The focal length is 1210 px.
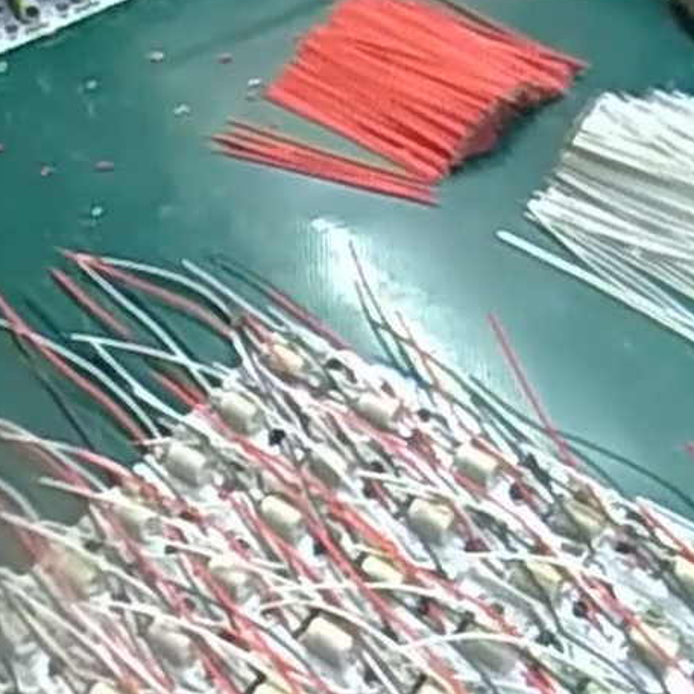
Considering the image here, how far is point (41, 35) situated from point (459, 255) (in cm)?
21.3

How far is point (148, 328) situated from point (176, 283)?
0.021 meters

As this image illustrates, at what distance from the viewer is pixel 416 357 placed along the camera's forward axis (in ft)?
1.240

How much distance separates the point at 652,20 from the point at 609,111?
0.089 m

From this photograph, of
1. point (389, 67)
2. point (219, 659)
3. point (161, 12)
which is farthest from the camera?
point (161, 12)

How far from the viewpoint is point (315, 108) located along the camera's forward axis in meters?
0.460

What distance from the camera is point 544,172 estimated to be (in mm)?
427

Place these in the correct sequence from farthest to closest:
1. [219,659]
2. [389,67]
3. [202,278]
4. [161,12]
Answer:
[161,12]
[389,67]
[202,278]
[219,659]

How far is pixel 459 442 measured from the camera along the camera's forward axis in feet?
1.153

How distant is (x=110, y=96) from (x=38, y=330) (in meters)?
0.120

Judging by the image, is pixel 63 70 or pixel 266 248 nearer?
pixel 266 248

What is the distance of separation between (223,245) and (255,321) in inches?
1.52

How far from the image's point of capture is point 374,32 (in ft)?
1.520

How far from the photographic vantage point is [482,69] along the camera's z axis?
1.469ft

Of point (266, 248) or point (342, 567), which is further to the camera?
point (266, 248)

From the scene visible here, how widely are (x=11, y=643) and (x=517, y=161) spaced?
0.236 m

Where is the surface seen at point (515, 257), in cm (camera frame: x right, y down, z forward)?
(5.6, -2.9, 40.1)

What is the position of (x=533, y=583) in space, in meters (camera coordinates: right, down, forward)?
(0.050, 0.063, 0.317)

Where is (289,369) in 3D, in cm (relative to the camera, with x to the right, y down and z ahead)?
(-1.8, 0.7, 38.1)

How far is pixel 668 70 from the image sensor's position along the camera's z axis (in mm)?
452

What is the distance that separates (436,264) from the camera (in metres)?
0.405

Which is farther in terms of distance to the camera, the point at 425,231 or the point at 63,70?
the point at 63,70

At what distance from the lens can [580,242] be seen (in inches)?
15.94
